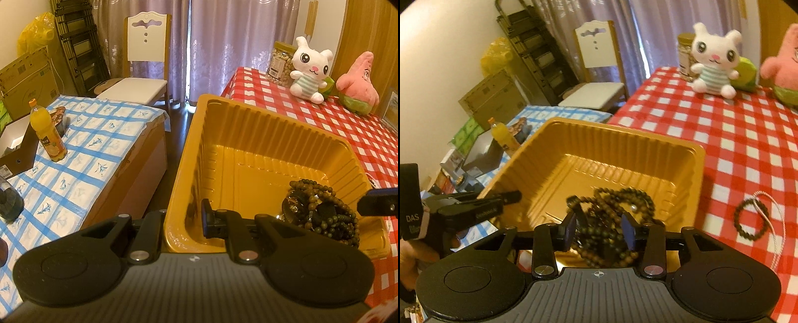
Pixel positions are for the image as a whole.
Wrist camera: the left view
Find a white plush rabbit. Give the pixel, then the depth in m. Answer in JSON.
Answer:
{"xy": [310, 69], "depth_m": 0.399}

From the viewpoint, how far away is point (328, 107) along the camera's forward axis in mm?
475

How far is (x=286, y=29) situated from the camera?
1021 mm

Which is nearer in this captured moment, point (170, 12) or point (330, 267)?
point (330, 267)

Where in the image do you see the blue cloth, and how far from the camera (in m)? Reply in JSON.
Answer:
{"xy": [94, 154], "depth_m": 0.643}

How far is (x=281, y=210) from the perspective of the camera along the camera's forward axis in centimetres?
21.1

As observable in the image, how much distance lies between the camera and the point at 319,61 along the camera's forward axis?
38.0cm

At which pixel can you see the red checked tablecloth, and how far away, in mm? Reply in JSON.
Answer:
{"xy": [348, 129], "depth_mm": 396}

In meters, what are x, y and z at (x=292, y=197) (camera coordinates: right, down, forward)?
(0.126, 0.051, 0.211)

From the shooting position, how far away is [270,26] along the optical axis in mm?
1056

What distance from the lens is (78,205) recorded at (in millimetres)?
487

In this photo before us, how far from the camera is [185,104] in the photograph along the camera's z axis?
1737 mm

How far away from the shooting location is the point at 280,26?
1041 millimetres

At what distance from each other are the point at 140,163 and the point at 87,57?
58.83 inches

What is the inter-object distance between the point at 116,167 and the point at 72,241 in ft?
1.963

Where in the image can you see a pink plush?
(358,82)

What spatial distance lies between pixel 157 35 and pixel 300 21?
100.5cm

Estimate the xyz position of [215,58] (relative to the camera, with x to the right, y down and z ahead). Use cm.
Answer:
(17.7, -81.5, 136.9)

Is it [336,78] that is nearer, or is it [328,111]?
[328,111]

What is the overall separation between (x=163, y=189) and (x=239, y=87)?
0.836 metres

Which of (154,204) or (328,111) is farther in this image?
(154,204)
